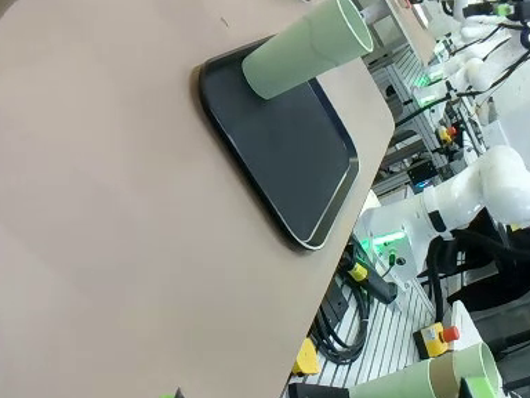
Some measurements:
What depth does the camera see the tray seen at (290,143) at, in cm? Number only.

67

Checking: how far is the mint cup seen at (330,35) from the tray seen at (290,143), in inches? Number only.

7

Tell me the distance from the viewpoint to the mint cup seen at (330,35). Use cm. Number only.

56

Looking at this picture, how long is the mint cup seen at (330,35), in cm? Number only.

17

